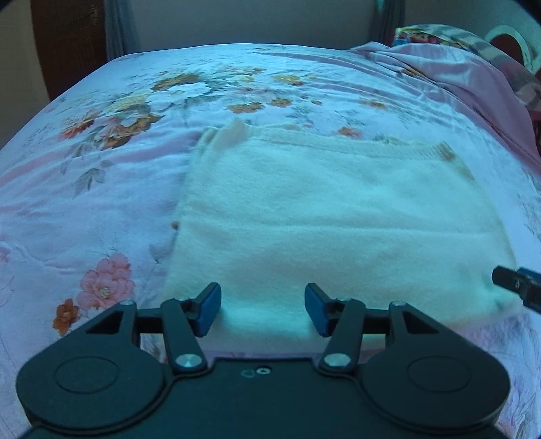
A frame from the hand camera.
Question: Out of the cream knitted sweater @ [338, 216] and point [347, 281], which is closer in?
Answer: point [347, 281]

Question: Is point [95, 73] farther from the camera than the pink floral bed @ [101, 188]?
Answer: yes

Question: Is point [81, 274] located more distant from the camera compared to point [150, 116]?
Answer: no

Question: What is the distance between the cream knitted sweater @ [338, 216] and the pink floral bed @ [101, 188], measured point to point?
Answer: 278 mm

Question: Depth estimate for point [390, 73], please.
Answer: 684 mm

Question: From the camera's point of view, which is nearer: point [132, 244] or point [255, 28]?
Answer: point [132, 244]

